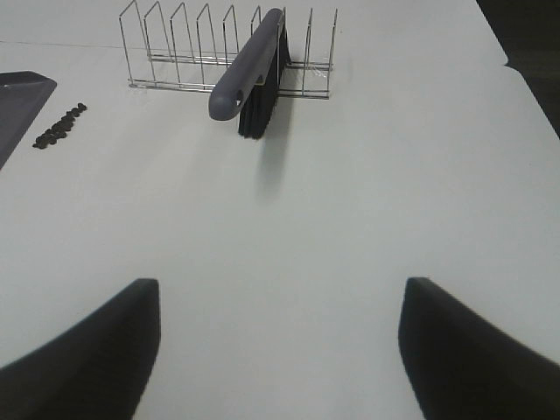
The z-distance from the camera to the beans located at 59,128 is fifty-eight centimetres.
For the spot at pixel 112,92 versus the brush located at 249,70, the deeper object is the spot at pixel 112,92.
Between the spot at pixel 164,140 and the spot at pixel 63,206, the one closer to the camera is the spot at pixel 63,206.
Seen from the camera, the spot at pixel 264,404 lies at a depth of thirty-four centimetres.
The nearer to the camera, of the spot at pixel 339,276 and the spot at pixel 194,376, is the spot at pixel 194,376.
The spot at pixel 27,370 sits seven centimetres from the camera.
